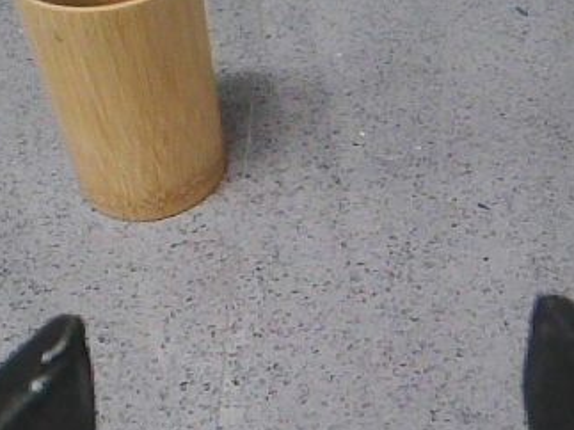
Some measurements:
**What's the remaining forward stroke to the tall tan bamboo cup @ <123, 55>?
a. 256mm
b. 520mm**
a. 256mm

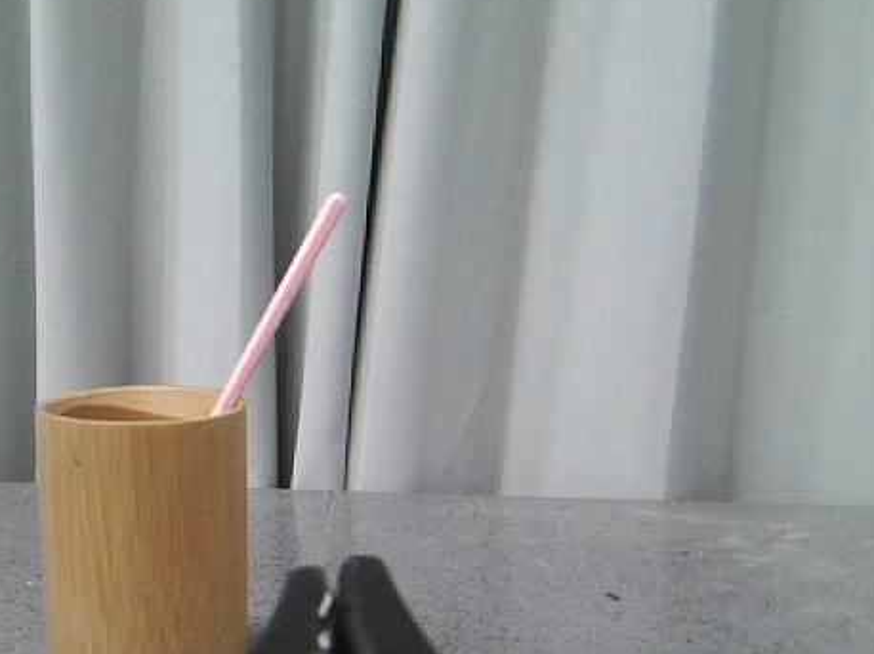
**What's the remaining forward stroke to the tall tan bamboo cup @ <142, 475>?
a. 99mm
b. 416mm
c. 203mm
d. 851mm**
c. 203mm

